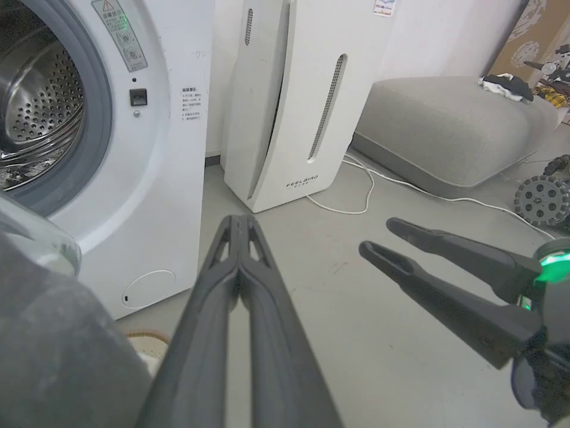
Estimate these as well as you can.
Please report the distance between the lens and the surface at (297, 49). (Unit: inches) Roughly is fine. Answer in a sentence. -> The camera is separated from the surface at (297, 49) by 25 inches.
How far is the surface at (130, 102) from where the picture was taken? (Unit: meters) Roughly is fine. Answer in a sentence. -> Measured from the camera, the surface at (130, 102) is 0.34 meters away.
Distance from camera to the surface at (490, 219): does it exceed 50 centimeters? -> yep
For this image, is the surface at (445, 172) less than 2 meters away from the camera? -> yep
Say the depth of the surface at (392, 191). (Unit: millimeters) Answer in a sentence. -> Along the camera's viewing axis, the surface at (392, 191) is 1244 millimeters out.
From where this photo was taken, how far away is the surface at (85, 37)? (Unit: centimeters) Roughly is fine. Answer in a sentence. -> From the lens, the surface at (85, 37) is about 27 centimeters away.
